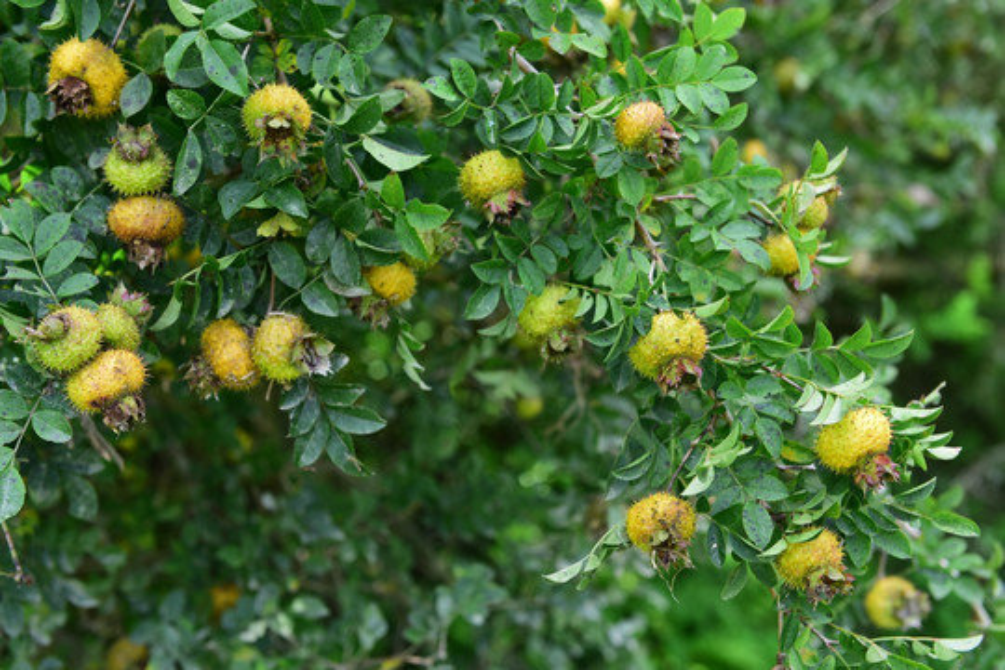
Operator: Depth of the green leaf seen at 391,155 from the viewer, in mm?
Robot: 655 mm
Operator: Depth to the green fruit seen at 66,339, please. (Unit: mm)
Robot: 624 mm
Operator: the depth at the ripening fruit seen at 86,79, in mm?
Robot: 659 mm
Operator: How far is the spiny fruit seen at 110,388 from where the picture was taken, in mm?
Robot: 627 mm
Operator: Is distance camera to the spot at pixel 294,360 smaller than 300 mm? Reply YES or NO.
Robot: NO
